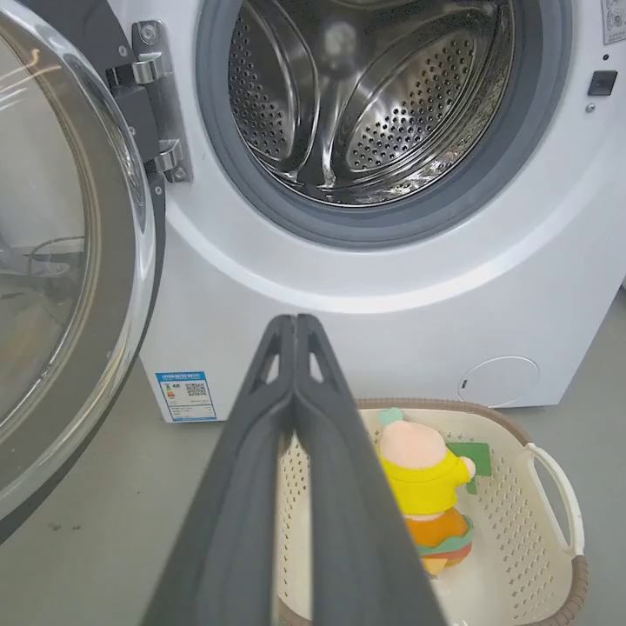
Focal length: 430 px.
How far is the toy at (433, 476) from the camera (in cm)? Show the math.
Real size ≈ 15.5 cm
Opposite edges: (410, 421), (466, 555)
Apparent size = √((466 − 410)² + (555 − 421)²) = 145 px
Depth = focal length × real size ÷ apparent size = 430 × 15.5 ÷ 145 = 46.0 cm
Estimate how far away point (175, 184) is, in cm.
43.8
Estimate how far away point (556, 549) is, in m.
0.384
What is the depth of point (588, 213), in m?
0.441
